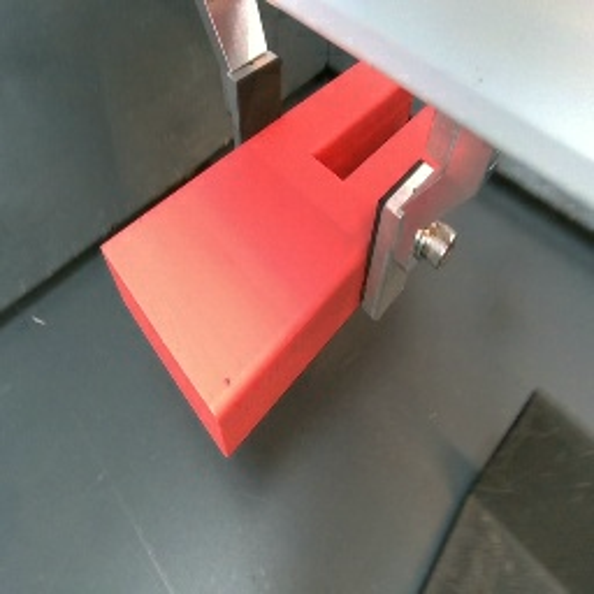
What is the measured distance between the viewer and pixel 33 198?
0.191 m

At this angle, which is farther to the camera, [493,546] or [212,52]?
[212,52]

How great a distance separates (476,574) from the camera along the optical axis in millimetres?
134

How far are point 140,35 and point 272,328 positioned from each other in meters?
0.185

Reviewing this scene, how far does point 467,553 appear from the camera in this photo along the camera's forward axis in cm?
13.7

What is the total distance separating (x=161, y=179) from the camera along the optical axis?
0.226m

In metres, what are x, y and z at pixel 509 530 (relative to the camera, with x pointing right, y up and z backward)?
(0.086, -0.068, -0.140)

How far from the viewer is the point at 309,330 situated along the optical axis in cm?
11.6

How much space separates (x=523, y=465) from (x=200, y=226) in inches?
5.41

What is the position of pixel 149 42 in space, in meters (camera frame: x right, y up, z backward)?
(-0.085, 0.117, -0.218)

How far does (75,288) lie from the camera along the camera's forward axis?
0.667 feet

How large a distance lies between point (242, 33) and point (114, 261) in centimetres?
8.1

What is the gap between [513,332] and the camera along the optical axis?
189 mm

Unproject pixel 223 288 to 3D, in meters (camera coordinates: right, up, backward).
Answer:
(-0.021, 0.003, -0.115)

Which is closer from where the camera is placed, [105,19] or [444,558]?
[444,558]

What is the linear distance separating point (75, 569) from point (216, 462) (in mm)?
61

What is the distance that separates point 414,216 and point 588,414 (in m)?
0.135

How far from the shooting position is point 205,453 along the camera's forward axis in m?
0.162

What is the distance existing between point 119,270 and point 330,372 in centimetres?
10.3

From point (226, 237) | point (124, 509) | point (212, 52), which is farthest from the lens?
point (212, 52)

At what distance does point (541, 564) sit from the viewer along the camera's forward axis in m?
0.135

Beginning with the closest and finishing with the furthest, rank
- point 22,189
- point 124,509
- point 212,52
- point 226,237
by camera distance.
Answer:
1. point 226,237
2. point 124,509
3. point 22,189
4. point 212,52

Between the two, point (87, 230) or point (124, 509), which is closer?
point (124, 509)
